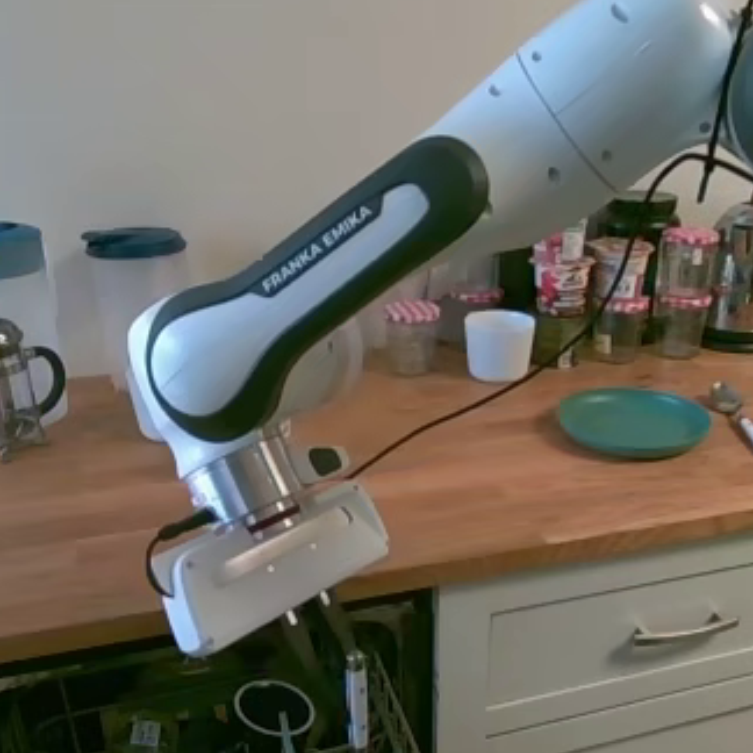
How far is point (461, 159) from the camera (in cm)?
53.0
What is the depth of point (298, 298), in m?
0.56
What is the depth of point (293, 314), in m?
0.56
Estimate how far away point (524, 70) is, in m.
0.54
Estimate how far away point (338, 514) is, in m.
0.76
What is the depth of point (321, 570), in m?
0.73
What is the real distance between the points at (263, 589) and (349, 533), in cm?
9.6
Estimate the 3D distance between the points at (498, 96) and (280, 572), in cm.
37.3
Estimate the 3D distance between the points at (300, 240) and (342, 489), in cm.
25.7
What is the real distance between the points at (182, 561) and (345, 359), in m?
0.18
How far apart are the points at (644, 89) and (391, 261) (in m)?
0.17
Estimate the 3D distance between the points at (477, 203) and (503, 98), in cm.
6.6
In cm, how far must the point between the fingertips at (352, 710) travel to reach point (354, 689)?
1.8
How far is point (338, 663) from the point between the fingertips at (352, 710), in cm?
3.8
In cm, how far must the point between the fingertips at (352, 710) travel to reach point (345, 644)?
5.1
